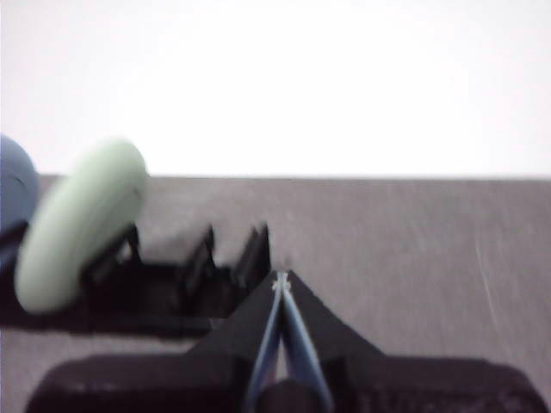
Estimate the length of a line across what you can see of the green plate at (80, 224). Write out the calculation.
Real size ≈ 17.6 cm
Edge pixels: (18, 301), (136, 148)
Apparent size = √((136 − 18)² + (301 − 148)²) = 193 px
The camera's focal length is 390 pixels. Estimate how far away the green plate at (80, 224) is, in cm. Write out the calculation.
Distance = focal length × real size ÷ apparent size = 390 × 17.6 ÷ 193 = 35.6 cm
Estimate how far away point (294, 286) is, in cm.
11.5
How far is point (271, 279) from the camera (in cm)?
12.1
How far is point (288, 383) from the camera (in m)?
0.094
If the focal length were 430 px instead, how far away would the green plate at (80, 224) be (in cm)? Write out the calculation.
Distance = focal length × real size ÷ apparent size = 430 × 17.6 ÷ 193 = 39.2 cm
